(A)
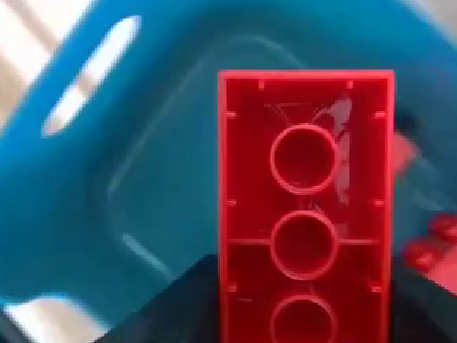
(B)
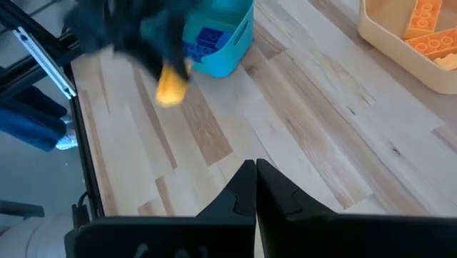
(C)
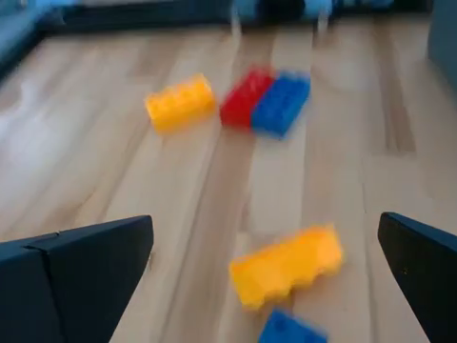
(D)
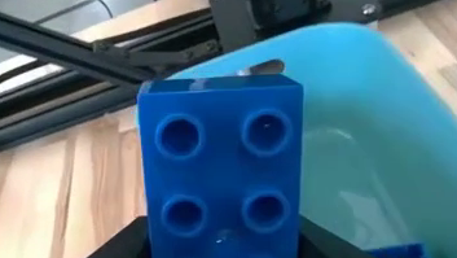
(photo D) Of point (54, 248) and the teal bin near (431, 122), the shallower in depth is the teal bin near (431, 122).
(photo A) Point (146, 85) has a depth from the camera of 192 millimeters.
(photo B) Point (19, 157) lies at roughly 1598 millimeters from the camera.
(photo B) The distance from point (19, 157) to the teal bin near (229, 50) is 1951 millimeters.
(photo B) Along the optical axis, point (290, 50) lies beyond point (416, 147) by 105 millimeters.
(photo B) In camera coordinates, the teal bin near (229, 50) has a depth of 361 millimeters.
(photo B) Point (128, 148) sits 413 millimeters from the camera.
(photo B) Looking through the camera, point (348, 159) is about 318 millimeters away.
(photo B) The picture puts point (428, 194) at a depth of 281 millimeters.
